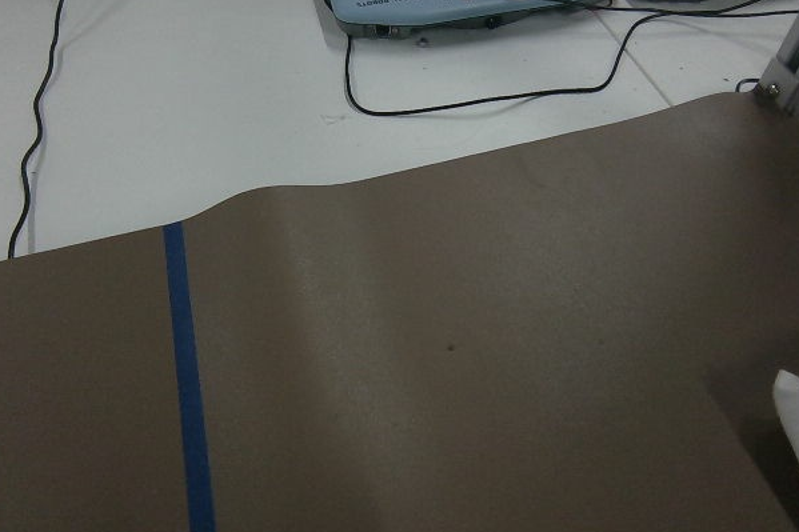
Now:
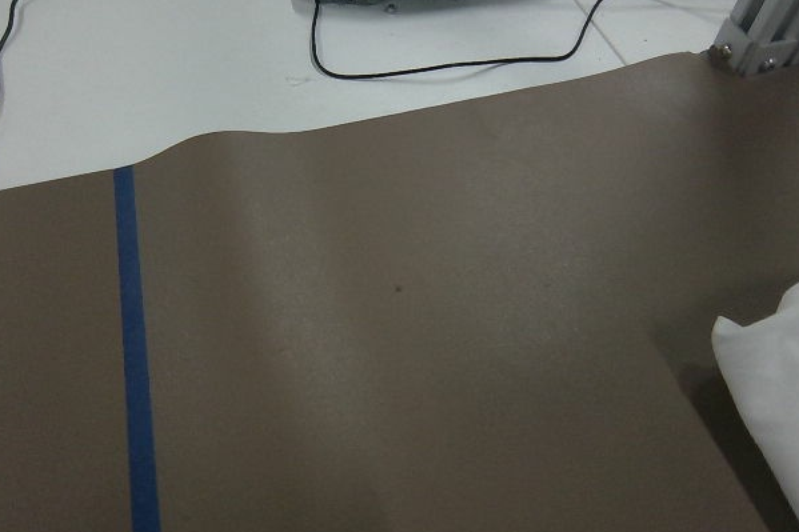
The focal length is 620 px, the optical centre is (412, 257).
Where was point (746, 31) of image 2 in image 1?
[794, 71]
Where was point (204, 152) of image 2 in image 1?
[252, 207]
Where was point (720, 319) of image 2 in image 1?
[783, 373]
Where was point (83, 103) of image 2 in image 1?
[123, 146]
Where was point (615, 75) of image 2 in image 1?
[659, 117]
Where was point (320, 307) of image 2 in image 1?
[374, 368]
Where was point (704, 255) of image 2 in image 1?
[761, 307]
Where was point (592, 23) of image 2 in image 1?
[626, 51]
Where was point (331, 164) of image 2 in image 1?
[377, 217]
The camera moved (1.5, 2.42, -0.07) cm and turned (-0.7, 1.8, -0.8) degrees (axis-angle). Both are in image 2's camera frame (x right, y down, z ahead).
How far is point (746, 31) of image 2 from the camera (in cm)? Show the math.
In image 1: (794, 71)
Lens distortion: small
Corrected for the turn = (794, 71) rotated by (0.7, -1.8, 0.8) degrees = (772, 71)
Parallax in y = 71 - 31 = 40 px
Pixels from centre = 71 - 257 = -186 px
Depth = (focal length * move down - pixels from centre * move ahead) / parallax = (620 * 2.42 - (-186) * (-0.07)) / 40 = (1500.4 - 13.02) / 40 = 1487.38 / 40 = 37.2 cm
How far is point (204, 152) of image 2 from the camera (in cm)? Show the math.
In image 1: (252, 207)
Lens distortion: small
Corrected for the turn = (252, 207) rotated by (0.7, -1.8, 0.8) degrees = (232, 197)
Parallax in y = 197 - 152 = 45 px
Pixels from centre = 197 - 257 = -60 px
Depth = (focal length * move down - pixels from centre * move ahead) / parallax = (620 * 2.42 - (-60) * (-0.07)) / 45 = (1500.4 - 4.2) / 45 = 1496.2 / 45 = 33.2 cm
